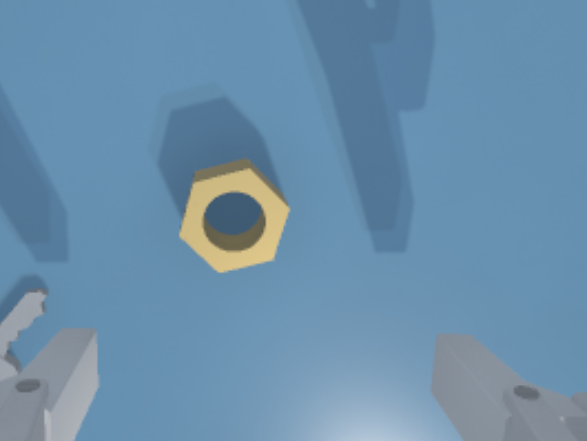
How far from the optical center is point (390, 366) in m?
0.181

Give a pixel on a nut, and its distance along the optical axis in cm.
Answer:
(242,242), 15.4 cm

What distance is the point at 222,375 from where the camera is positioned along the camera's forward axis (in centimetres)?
17.4

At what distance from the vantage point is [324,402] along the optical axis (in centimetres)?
18.2

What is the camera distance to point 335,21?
0.147 metres

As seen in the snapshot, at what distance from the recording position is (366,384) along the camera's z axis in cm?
18.2

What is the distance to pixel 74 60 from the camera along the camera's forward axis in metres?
0.140
